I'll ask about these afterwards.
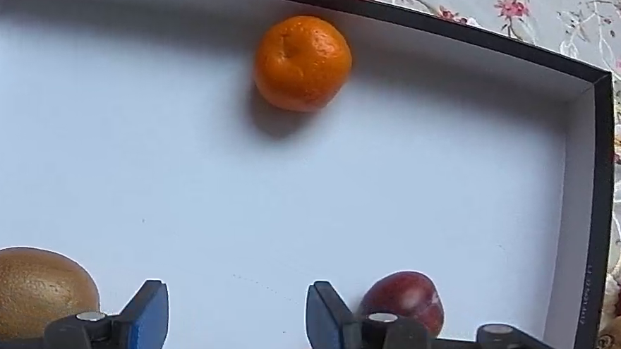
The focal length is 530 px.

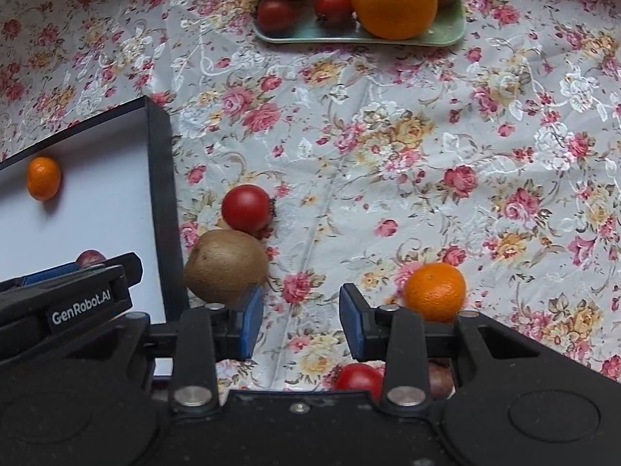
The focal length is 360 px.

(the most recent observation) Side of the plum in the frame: right.
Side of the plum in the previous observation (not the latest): right.
